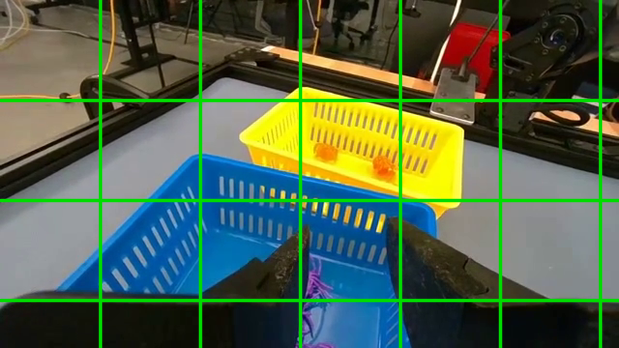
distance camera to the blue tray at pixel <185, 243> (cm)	19
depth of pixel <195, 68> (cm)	260
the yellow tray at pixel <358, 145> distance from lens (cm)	30
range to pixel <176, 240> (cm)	18
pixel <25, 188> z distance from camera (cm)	24
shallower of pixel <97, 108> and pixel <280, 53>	pixel <97, 108>
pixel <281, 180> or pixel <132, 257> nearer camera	pixel <132, 257>
